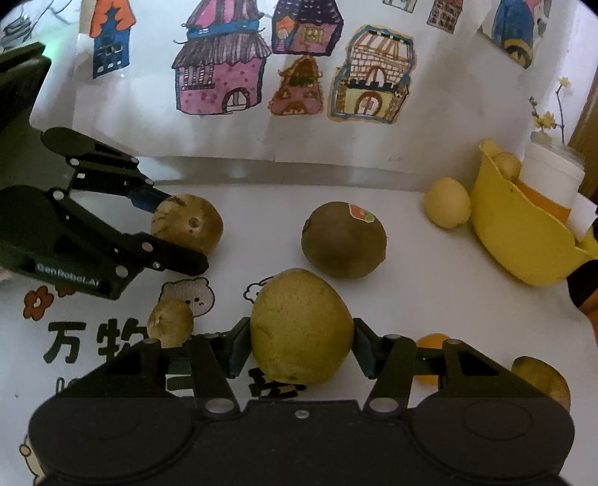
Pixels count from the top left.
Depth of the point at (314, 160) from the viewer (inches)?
10 inches
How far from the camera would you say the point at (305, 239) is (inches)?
8 inches
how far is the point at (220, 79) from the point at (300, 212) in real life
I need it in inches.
6 inches
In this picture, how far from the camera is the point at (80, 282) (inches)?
4 inches
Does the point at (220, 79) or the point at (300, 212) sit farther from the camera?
The point at (300, 212)
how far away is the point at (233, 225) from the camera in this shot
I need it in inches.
9 inches
